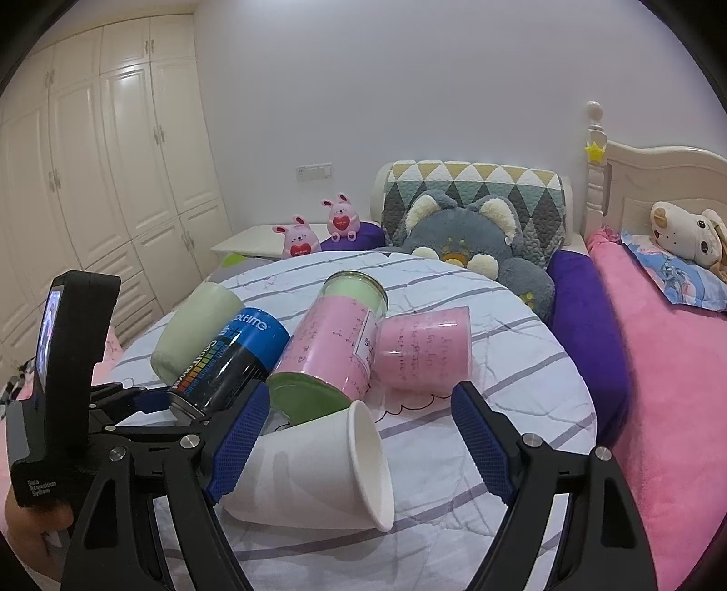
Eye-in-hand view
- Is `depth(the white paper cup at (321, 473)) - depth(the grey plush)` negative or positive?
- negative
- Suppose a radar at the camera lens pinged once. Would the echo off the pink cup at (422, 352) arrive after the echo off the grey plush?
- no
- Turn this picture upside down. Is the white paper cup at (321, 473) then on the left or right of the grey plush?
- right
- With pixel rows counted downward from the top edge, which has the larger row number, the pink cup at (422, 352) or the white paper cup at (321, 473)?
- the white paper cup
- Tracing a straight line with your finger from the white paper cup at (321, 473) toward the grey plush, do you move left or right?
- right
